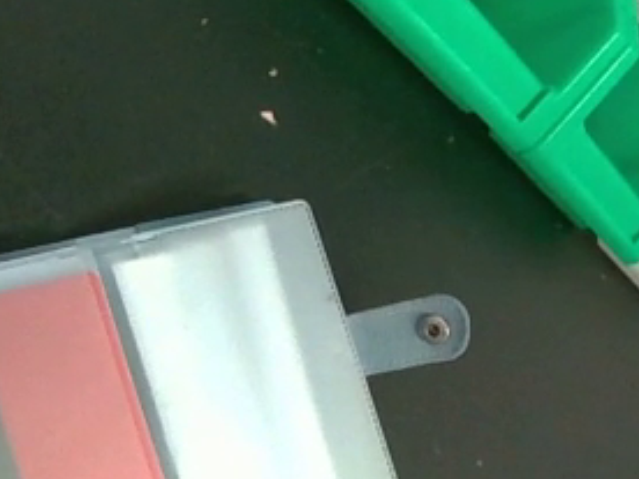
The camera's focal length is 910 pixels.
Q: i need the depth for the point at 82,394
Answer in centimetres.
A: That's 20.7cm.
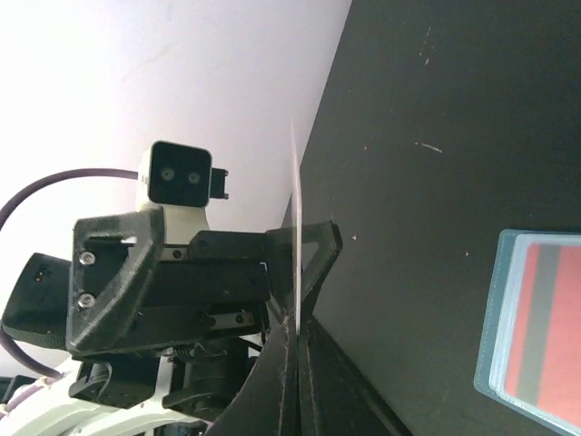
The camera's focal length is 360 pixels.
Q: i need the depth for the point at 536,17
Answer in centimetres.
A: That's 25.6cm.
